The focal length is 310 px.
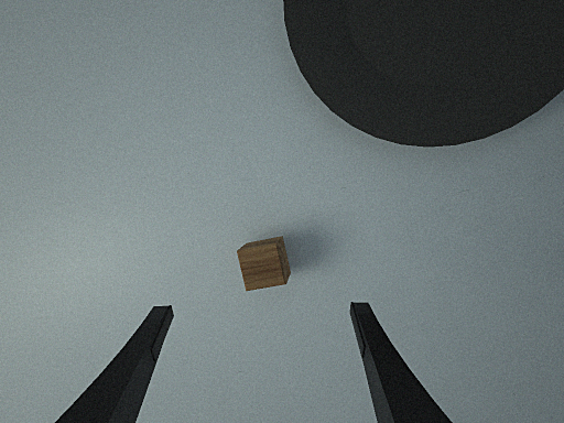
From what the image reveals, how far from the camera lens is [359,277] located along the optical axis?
0.234m

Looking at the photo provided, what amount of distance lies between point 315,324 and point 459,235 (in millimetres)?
127

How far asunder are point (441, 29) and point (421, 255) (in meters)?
0.157

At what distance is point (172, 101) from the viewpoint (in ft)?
0.792

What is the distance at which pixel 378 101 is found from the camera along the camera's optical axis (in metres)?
0.209

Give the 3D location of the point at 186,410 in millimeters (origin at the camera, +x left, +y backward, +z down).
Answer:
(83, -267, 174)

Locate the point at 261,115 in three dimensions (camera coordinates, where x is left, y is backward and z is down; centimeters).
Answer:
(1.6, -23.3, -7.3)

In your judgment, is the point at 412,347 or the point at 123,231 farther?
the point at 123,231

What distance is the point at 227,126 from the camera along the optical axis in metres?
0.237

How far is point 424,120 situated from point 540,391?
216mm

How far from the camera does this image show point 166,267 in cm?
25.6

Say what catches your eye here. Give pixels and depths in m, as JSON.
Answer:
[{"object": "block", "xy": [263, 263], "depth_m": 0.213}]

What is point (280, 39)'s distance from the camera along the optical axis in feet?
0.739

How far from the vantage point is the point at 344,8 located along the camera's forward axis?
212 millimetres

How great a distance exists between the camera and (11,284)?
0.280 meters

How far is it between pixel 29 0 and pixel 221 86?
0.586 feet

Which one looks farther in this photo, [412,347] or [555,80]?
[412,347]
